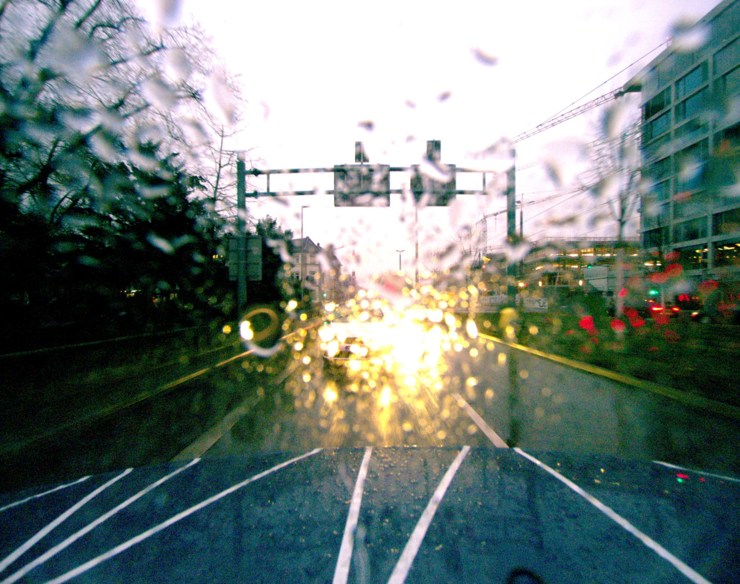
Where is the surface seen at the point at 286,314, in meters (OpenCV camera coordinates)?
(-5.52, 1.50, 19.06)

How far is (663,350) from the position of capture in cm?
801

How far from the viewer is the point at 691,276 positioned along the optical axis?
35.7m

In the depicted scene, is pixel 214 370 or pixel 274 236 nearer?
pixel 214 370

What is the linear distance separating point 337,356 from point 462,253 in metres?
13.0

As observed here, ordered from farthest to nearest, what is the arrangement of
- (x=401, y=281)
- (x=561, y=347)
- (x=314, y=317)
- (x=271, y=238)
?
(x=401, y=281)
(x=314, y=317)
(x=271, y=238)
(x=561, y=347)

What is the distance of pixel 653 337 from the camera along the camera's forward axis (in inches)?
409

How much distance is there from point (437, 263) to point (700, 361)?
20.7m

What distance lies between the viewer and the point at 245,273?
11914 mm

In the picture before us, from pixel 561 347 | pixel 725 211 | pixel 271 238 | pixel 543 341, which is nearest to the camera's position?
pixel 561 347

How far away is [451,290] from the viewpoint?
52647 mm

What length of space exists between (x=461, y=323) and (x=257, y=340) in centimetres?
1153

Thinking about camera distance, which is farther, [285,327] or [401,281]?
[401,281]

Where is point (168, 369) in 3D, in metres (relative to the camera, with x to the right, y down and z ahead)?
(-4.63, 1.79, 6.57)

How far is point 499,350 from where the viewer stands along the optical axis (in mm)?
8933

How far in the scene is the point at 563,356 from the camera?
732cm

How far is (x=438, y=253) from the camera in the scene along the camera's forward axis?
1053 inches

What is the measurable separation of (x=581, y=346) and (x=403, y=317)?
32.4 ft

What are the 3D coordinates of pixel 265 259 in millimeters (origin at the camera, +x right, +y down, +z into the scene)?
(-6301, -1949, 17565)

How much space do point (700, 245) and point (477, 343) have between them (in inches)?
1749

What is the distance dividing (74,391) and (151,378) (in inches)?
59.2

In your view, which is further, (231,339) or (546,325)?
(546,325)

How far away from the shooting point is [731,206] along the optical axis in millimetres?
31899
